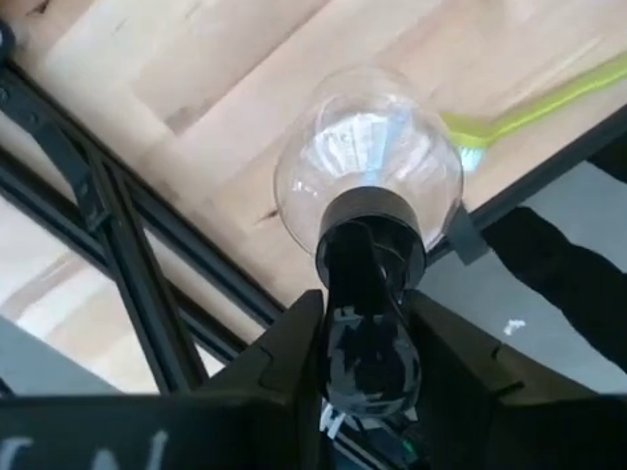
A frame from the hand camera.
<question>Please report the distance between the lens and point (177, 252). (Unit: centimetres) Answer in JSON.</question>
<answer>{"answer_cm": 33.7}</answer>
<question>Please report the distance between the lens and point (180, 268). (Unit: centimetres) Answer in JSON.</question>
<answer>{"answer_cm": 36.3}</answer>
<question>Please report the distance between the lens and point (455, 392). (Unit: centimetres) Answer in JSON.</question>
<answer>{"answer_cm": 7.0}</answer>
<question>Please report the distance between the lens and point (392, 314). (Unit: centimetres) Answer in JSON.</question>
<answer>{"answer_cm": 8.7}</answer>
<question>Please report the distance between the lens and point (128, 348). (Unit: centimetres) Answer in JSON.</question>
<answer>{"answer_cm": 39.8}</answer>
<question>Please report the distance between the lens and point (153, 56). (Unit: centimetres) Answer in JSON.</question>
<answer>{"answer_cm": 28.9}</answer>
